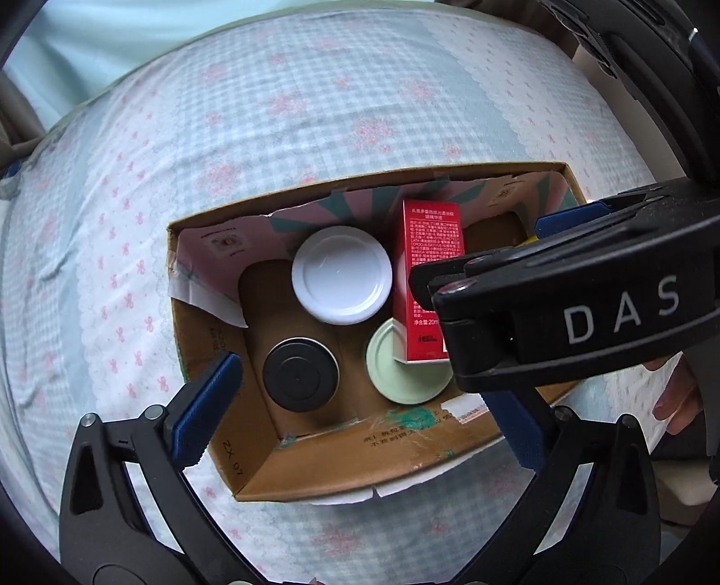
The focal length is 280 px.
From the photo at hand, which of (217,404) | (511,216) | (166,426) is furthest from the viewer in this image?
(511,216)

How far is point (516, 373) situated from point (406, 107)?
403 millimetres

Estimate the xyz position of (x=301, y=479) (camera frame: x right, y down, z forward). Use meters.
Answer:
(-0.039, 0.128, 0.142)

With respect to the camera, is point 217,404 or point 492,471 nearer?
point 217,404

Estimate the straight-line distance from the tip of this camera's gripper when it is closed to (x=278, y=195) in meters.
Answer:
0.113

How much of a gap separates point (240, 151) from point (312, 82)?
16.9cm

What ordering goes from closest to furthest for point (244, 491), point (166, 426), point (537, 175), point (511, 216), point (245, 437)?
point (166, 426) < point (244, 491) < point (245, 437) < point (537, 175) < point (511, 216)

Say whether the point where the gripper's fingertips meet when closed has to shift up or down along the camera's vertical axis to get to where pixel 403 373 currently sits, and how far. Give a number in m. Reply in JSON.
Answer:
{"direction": "down", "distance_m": 0.045}

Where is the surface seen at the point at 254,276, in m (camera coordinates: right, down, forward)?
(-0.107, -0.003, 0.263)

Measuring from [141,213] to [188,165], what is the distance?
0.321 feet

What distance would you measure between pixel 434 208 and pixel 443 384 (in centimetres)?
15.1

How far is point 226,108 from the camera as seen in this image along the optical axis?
34.1 cm

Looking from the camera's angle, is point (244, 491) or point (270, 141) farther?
point (270, 141)

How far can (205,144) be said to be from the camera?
32.3cm

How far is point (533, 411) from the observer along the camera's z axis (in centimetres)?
6.9

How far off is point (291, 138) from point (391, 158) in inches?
5.27

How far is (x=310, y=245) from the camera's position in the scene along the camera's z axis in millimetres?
218

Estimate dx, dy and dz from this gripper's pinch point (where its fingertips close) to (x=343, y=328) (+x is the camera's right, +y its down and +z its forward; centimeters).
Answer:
(-1.7, 1.1, 13.0)

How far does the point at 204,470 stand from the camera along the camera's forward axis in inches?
8.77

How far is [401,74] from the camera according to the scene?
37.2 centimetres

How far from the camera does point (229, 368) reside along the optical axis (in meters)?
0.097

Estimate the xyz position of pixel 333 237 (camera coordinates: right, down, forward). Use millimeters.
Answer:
(-22, -34, 221)

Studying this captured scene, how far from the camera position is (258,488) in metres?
0.131

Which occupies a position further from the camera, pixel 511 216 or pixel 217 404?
pixel 511 216

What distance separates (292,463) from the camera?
0.169 metres

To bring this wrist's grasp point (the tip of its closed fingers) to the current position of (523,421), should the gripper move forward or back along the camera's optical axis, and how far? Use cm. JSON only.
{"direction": "back", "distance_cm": 6.0}

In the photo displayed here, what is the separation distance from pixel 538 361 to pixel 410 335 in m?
0.139
